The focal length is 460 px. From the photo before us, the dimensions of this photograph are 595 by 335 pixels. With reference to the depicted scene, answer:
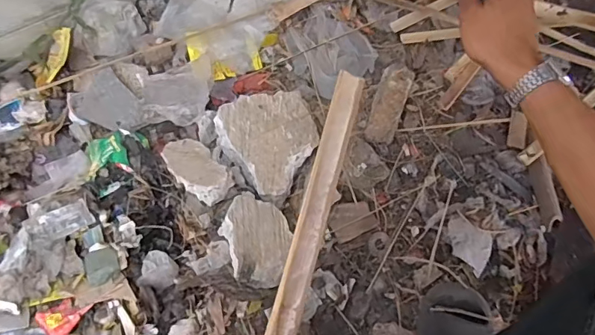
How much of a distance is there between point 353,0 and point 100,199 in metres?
0.690

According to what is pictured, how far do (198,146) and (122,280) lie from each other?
28.3cm

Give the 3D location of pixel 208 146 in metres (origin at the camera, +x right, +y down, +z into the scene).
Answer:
(-0.181, -0.043, 0.925)

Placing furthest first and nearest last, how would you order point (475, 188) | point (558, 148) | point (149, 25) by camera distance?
point (149, 25) → point (475, 188) → point (558, 148)

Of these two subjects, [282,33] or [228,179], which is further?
[282,33]

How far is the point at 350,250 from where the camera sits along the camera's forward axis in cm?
81.7

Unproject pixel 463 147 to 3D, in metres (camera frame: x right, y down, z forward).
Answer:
(0.325, -0.039, 0.895)

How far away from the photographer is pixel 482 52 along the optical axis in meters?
0.469

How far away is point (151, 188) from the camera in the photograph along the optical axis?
0.897 metres

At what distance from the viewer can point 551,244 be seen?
0.798 m

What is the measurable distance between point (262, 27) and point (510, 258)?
2.233 feet

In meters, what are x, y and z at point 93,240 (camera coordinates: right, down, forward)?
(-0.386, 0.138, 0.862)

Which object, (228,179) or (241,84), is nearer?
(228,179)

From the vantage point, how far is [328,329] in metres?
0.777

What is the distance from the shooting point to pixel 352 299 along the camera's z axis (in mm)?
792

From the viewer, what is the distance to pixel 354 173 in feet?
2.847

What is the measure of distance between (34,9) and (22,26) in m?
0.047

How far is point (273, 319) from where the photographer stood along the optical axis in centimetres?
37.6

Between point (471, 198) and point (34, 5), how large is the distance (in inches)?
37.48

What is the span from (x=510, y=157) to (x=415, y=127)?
0.184 m

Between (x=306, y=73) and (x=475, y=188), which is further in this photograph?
(x=306, y=73)

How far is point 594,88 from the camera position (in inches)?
36.39

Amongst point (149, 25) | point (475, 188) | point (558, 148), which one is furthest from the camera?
point (149, 25)
